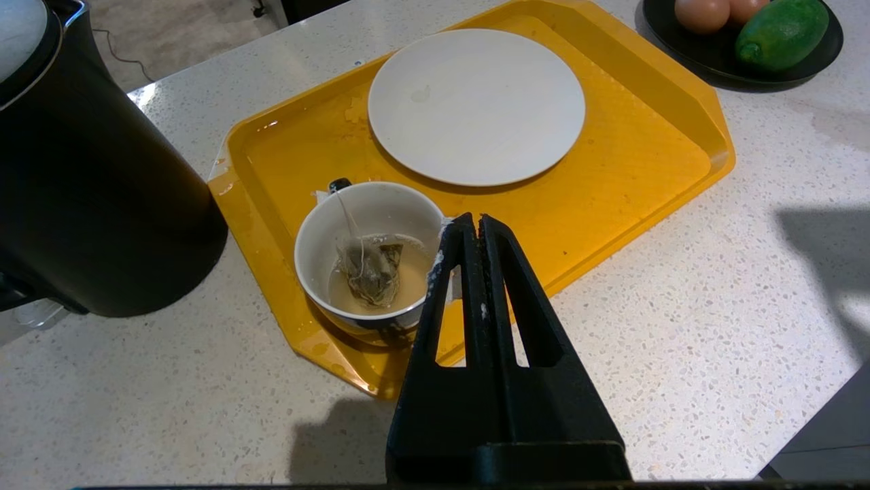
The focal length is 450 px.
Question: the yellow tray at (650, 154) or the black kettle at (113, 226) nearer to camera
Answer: the black kettle

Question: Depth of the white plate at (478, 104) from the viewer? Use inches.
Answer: 17.0in

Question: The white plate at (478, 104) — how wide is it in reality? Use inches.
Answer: 8.0in

